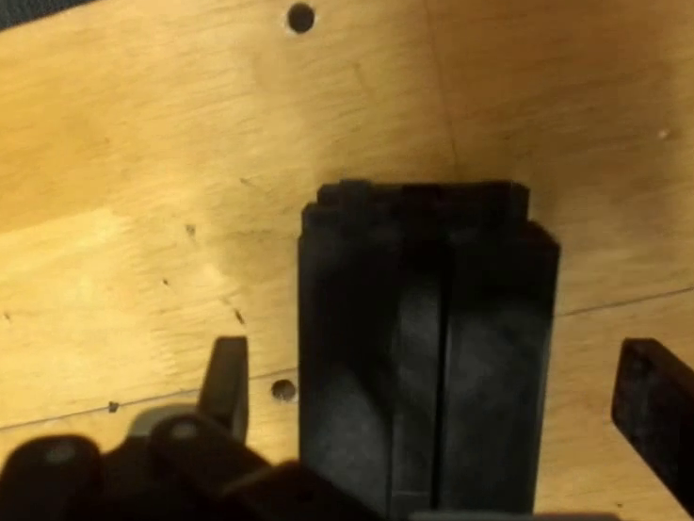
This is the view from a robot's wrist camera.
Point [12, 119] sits 9.5 inches from the camera.
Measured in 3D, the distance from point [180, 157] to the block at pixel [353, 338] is 3.7 inches.
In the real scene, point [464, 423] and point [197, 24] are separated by 6.0 inches, point to point.
